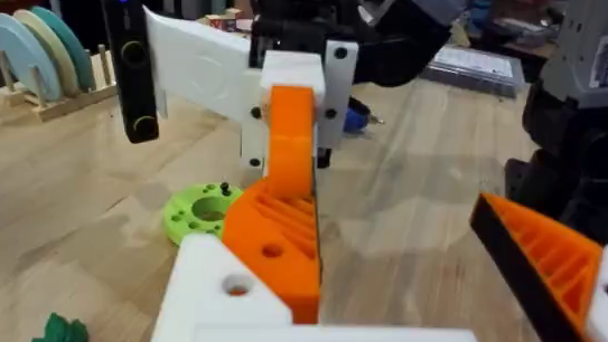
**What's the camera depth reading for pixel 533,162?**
around 44.8 cm

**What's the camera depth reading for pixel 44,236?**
around 36.4 cm

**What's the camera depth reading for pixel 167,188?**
around 44.2 cm

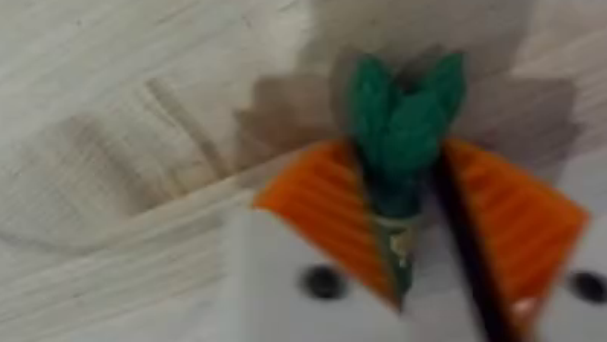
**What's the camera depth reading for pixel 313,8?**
around 17.8 cm

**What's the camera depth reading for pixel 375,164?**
around 19.1 cm

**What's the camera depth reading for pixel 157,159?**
around 20.1 cm

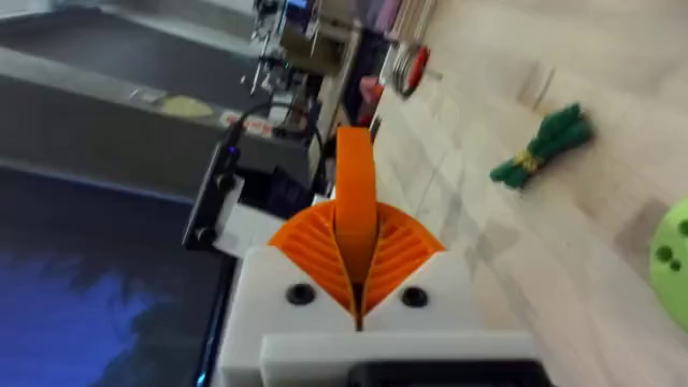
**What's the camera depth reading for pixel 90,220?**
around 281.9 cm

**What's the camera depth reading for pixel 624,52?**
around 31.6 cm

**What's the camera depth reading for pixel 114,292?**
around 243.2 cm

